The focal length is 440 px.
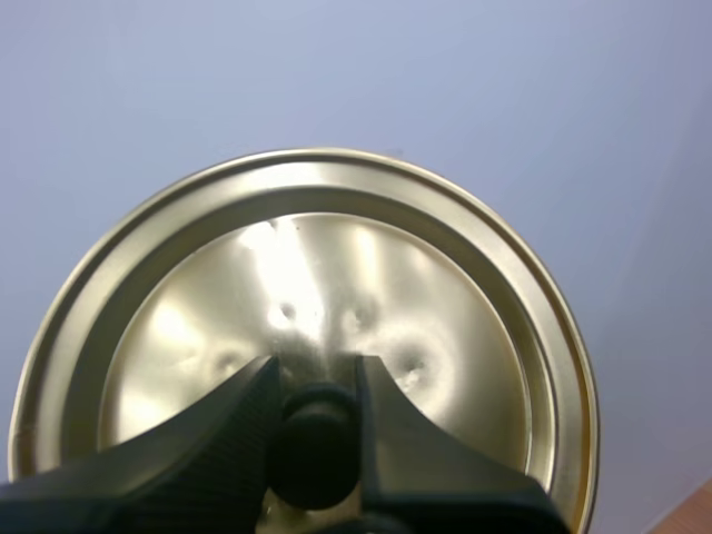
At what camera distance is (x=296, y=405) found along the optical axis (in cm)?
12.1

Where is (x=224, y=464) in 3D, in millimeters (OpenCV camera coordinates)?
(-27, 41, 86)

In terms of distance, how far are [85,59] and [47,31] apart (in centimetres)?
3.1

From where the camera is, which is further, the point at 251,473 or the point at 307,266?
the point at 307,266

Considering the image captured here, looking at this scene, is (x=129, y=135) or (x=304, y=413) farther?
(x=129, y=135)

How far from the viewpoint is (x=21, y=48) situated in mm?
302

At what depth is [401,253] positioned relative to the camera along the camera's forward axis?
0.147 m

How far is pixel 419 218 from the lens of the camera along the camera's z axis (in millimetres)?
143

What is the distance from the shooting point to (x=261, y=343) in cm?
14.1

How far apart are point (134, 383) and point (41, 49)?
0.291 metres

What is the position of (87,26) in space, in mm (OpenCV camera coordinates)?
(-196, -168, 308)

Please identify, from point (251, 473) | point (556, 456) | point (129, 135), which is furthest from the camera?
point (129, 135)

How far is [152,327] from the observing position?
0.144 m

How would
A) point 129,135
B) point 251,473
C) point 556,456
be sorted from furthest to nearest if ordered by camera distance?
point 129,135, point 556,456, point 251,473

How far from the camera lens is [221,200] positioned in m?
0.140

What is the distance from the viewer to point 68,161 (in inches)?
12.05

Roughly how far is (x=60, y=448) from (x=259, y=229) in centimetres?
9.1

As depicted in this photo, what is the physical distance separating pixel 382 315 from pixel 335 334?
0.055ft

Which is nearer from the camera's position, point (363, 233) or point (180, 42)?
point (363, 233)

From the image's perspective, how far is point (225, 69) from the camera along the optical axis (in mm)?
318

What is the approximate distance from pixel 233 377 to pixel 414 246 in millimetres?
71

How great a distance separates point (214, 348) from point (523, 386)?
103mm

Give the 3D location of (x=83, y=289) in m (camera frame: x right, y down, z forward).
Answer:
(-0.087, 0.009, 0.135)
